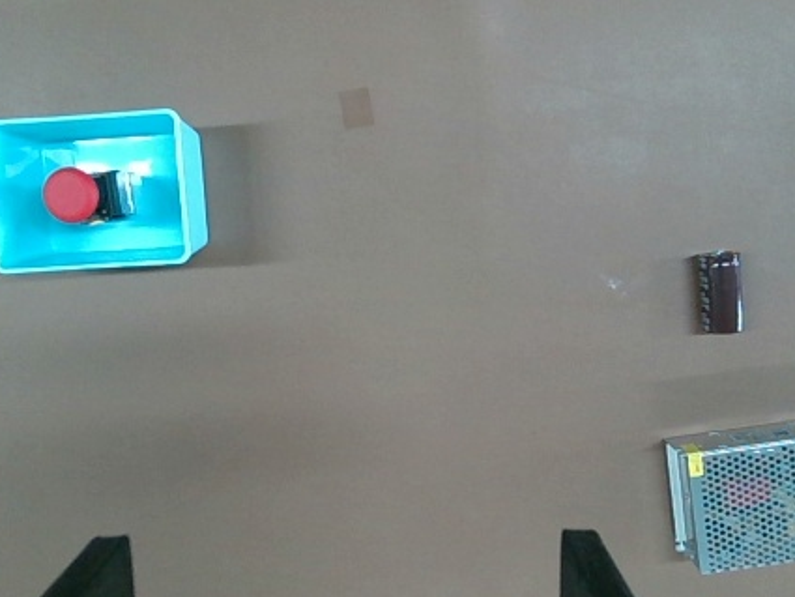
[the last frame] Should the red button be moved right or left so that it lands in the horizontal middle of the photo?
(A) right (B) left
(A) right

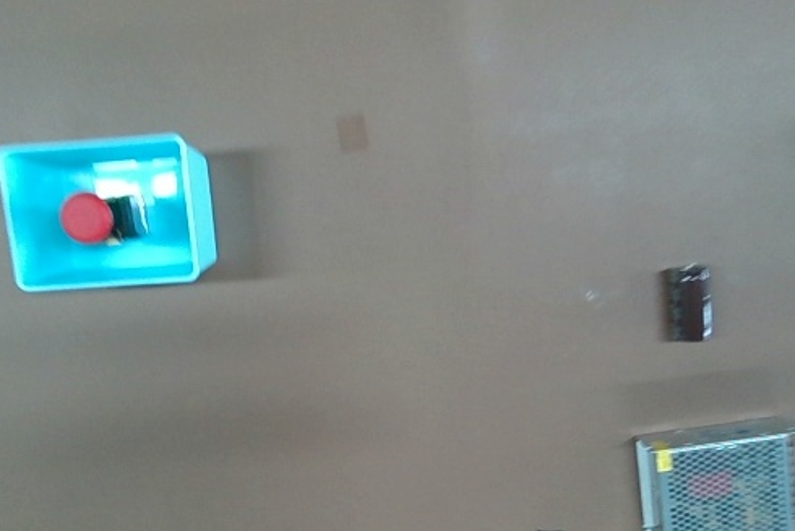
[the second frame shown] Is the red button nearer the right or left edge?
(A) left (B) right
(A) left

